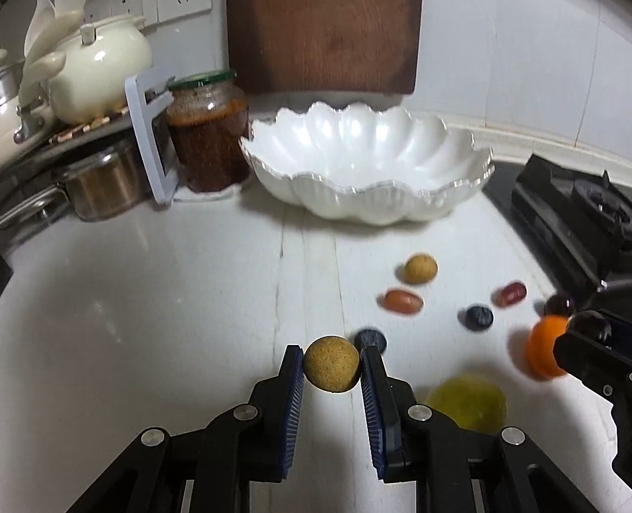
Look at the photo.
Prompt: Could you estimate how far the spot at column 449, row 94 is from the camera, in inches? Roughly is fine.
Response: about 17 in

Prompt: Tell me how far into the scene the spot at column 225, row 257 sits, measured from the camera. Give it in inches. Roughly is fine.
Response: about 11 in

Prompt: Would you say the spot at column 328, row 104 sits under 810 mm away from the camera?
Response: yes

